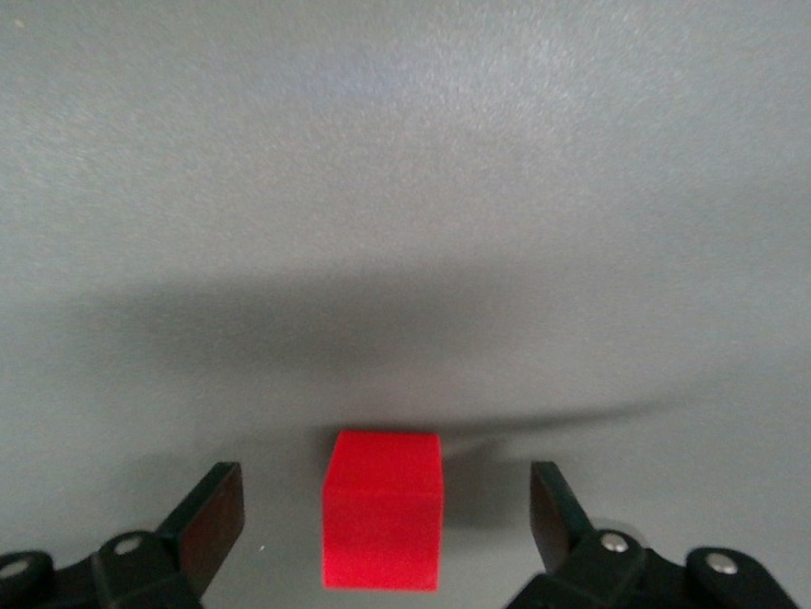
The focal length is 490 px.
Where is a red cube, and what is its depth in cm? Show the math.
Pixel: (384, 528)
Edges: (321, 509), (442, 512)
Span in pixels = sqrt((442 - 321)^2 + (512 - 509)^2) = 121 px
Physical span ≈ 3.3 cm
Distance = focal length * physical span / span in pixels = 490 * 3.3 / 121 = 13.4 cm
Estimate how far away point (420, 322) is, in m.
0.162
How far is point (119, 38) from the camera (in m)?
0.143
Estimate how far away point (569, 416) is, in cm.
16.9
